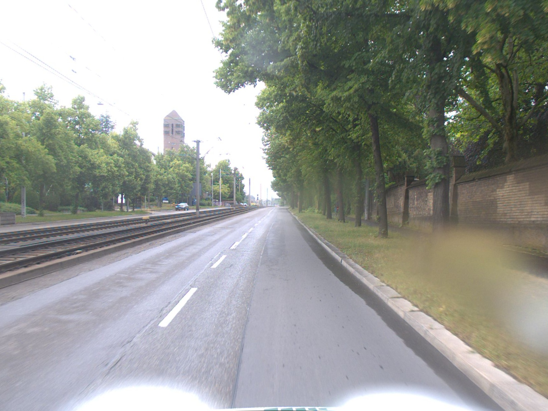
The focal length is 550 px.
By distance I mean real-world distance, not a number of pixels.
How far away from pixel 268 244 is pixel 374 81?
22.0 feet

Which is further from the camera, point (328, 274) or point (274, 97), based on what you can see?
point (274, 97)

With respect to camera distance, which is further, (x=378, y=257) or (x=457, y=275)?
(x=378, y=257)

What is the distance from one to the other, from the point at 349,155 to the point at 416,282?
65.9 feet

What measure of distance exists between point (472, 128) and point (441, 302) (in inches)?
1056

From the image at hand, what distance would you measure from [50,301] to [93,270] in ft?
11.9

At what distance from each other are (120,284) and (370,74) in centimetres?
1137

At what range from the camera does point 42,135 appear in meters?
46.7

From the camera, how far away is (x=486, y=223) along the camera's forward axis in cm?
1986

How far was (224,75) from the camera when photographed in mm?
20229

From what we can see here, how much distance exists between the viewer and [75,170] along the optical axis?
48236 mm

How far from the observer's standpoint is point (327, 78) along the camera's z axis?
66.6 ft

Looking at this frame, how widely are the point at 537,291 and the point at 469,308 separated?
240 cm

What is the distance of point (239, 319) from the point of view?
7.47 m

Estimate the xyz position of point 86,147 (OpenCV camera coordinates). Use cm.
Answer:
(-1678, -492, 4971)

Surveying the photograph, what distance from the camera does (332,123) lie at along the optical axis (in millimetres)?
28443

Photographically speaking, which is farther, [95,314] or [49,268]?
[49,268]

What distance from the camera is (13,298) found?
8.51 metres

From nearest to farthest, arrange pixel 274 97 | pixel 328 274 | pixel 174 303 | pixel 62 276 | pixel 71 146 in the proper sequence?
pixel 174 303 < pixel 62 276 < pixel 328 274 < pixel 274 97 < pixel 71 146

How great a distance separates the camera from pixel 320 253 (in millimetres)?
16889

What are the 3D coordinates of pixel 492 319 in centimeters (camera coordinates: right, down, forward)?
(247, 123, 623)

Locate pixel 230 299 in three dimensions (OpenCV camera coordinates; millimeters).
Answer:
(-691, 1429, 8807)

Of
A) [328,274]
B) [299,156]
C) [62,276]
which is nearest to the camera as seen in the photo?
[62,276]
